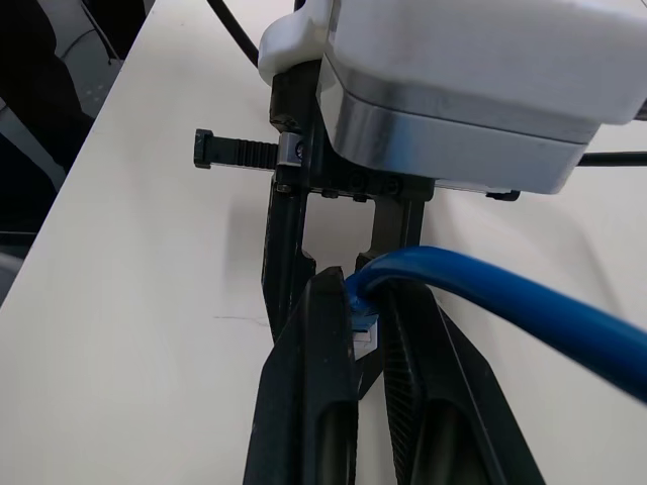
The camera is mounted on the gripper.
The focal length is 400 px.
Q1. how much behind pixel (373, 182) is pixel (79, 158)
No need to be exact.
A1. approximately 7 cm

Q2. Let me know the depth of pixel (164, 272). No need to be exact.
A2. approximately 16 cm

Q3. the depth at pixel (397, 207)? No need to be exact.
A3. approximately 12 cm

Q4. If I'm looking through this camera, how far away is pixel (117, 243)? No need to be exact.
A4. approximately 17 cm

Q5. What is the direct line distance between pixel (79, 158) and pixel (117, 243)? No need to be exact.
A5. approximately 5 cm

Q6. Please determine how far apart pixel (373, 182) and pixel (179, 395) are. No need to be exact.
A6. approximately 10 cm

